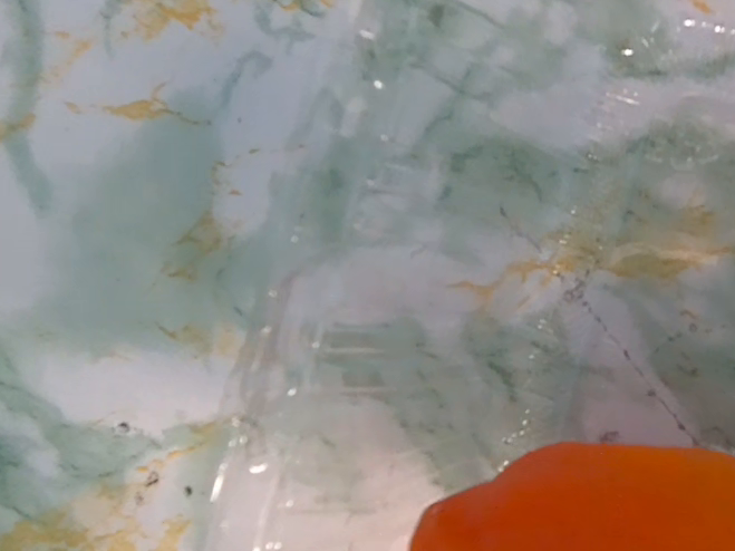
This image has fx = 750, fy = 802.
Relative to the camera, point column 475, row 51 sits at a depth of 166 millimetres.
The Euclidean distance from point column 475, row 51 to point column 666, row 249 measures 59 millimetres.
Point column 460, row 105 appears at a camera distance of 167 millimetres.
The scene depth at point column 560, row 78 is 155 millimetres.
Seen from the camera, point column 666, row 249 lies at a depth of 141 millimetres.
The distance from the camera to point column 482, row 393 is 161 millimetres.
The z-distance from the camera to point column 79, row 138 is 225 millimetres.
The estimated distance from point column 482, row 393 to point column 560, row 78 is 65 millimetres.
